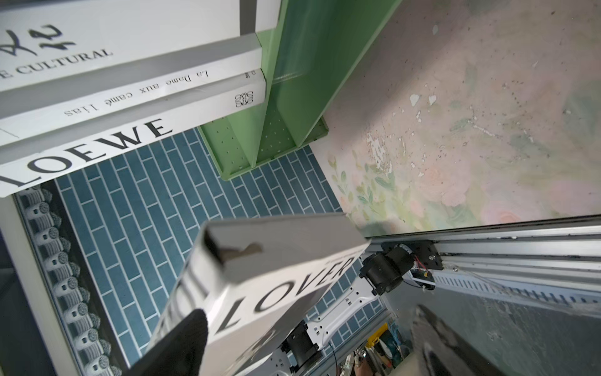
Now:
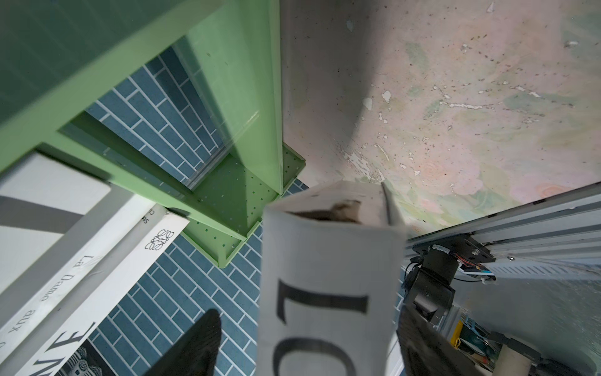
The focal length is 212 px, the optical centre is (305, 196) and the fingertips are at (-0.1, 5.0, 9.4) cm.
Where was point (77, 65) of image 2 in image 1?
out of view
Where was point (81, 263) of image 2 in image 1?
[200, 75]
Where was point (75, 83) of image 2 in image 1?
out of view
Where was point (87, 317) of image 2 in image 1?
[174, 120]
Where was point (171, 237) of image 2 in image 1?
[249, 103]
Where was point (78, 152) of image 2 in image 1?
out of view
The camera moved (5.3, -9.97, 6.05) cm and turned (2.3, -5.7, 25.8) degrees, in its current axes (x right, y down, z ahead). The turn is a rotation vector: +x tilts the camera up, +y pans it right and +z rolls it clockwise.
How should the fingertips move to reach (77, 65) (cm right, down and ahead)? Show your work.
Match in image 1: out of view, so can't triangulate
Depth ~ 8.7 cm
Right of the camera ~ -9.3 cm
Down from the camera ~ -5.0 cm
From the fingertips = (right, down, depth) - fingertips = (-9.3, -5.0, 8.7) - (-0.1, 5.0, 9.4) = (-9.2, -10.0, -0.7) cm
Would closing now pinch that exact spot? no
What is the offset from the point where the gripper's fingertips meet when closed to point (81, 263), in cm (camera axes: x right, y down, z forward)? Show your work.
Match in image 1: (200, 75)
Lens distortion: small, but non-square pixels can throw off triangulation
Depth ~ 16.2 cm
Right of the camera ~ -17.1 cm
Down from the camera ~ 4.7 cm
From the fingertips = (right, down, depth) - fingertips = (-17.1, 4.7, 16.2) - (-0.1, 5.0, 9.4) = (-17.0, -0.3, 6.8) cm
Would closing now pinch that exact spot? no
